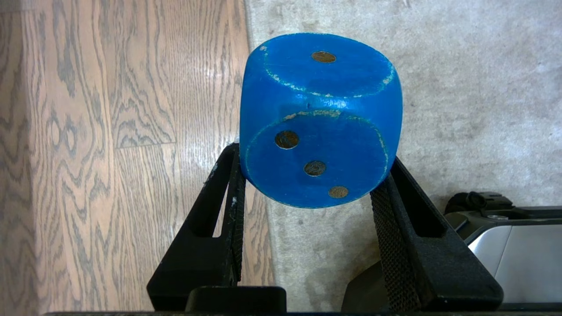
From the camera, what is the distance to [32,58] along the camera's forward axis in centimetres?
56.5

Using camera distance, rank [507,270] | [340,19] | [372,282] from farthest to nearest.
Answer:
[340,19] > [372,282] > [507,270]

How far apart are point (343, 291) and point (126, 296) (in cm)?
44.3

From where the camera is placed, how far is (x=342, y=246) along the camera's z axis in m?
0.56

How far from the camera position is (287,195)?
0.372ft

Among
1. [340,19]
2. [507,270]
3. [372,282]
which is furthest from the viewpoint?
[340,19]

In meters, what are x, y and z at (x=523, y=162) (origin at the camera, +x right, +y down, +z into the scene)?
(0.476, 0.003, 0.554)

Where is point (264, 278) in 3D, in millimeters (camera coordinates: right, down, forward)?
(-32, 236, 579)

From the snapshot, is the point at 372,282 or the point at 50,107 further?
the point at 50,107

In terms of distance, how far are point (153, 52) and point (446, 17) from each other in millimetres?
572

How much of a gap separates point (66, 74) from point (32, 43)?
0.292ft

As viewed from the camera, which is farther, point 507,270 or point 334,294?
point 334,294

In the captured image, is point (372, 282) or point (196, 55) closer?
point (372, 282)

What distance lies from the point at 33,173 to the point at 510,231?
0.81 metres

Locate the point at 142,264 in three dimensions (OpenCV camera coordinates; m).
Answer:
(-0.281, 0.211, 0.585)

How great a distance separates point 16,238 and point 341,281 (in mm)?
674

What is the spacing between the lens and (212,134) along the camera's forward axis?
0.57 metres

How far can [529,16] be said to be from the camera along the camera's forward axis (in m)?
0.54

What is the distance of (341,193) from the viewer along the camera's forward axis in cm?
11.0

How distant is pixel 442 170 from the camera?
1.833 ft

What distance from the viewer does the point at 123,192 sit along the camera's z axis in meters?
0.58

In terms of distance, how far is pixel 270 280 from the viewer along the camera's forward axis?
576mm

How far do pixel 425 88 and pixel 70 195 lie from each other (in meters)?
0.74
